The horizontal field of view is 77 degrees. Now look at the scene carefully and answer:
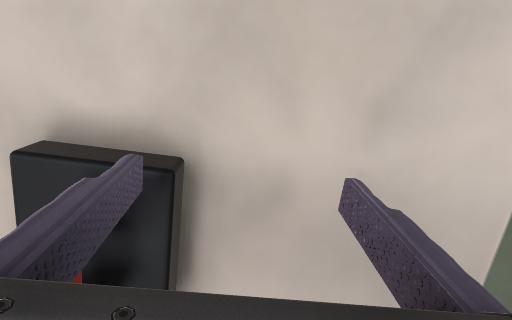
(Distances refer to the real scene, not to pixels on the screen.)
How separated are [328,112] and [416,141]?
7.8cm

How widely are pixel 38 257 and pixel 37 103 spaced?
209mm

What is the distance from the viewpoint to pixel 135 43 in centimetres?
24.3

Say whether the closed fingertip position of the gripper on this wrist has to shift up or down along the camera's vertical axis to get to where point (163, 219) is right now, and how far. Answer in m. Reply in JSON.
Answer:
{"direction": "down", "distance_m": 0.030}

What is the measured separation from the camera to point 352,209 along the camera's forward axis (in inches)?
7.47

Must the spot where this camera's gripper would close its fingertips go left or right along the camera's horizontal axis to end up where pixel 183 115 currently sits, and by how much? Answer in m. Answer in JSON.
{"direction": "left", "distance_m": 0.051}

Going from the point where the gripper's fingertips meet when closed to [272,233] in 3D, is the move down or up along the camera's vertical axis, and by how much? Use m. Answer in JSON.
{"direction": "down", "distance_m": 0.051}

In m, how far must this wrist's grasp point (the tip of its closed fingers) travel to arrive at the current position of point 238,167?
0.066

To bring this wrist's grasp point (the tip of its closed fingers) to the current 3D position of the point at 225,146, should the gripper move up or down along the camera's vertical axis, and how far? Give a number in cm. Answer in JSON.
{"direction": "up", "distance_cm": 2.7}

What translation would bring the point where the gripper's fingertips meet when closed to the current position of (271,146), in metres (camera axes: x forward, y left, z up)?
(0.059, -0.020, 0.027)

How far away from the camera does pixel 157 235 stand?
246 mm

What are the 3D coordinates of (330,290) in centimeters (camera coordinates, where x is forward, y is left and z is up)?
(30.8, -7.2, -12.6)

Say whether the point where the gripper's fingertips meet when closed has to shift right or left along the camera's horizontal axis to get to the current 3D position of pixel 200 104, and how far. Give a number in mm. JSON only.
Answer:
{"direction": "left", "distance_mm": 37}

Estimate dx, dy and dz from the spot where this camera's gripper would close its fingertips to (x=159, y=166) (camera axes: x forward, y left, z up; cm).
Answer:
(2.9, 6.4, 1.1)

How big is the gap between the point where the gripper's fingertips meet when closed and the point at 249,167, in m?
0.065

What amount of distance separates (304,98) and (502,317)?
0.197 metres

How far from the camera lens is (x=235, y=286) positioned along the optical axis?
0.307 m

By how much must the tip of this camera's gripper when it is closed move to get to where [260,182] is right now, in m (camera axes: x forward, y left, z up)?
(0.069, -0.011, -0.004)

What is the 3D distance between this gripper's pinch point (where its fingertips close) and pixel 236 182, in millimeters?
69

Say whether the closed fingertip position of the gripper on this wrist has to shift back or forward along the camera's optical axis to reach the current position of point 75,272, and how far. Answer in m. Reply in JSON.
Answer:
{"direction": "back", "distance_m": 0.087}
